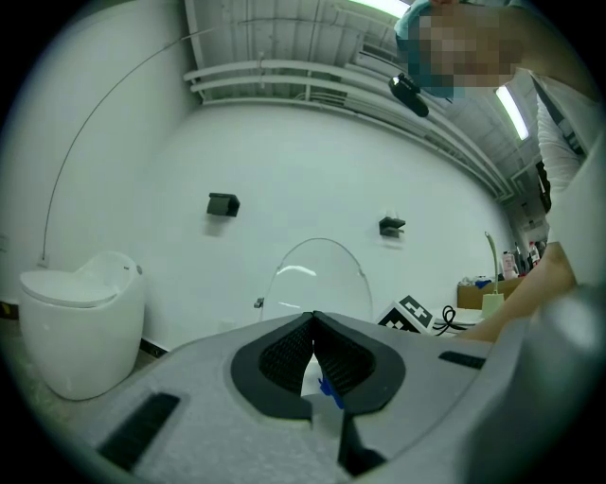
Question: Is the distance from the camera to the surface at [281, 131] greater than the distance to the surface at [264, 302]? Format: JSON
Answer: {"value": true}

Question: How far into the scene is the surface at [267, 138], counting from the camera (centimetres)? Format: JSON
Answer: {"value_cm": 108.3}

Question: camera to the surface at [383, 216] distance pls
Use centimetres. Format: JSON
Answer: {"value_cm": 98.0}

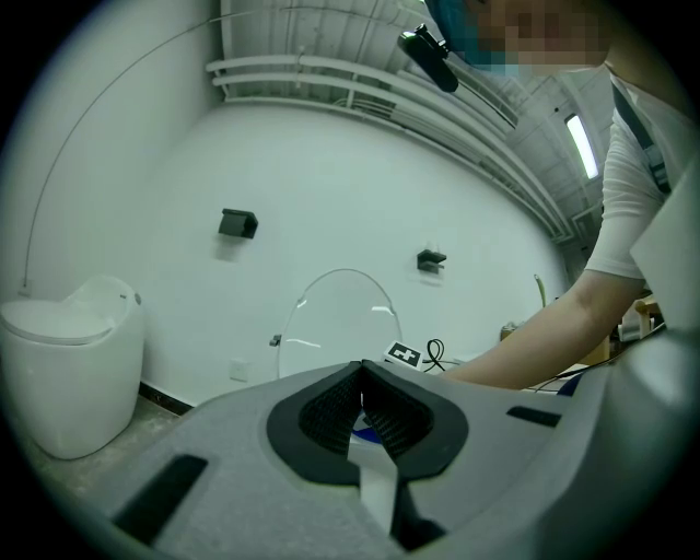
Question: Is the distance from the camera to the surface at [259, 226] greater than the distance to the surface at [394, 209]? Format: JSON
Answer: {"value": false}

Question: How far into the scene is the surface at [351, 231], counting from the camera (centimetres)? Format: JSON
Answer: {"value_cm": 93.5}

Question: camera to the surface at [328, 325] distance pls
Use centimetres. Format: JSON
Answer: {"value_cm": 47.1}

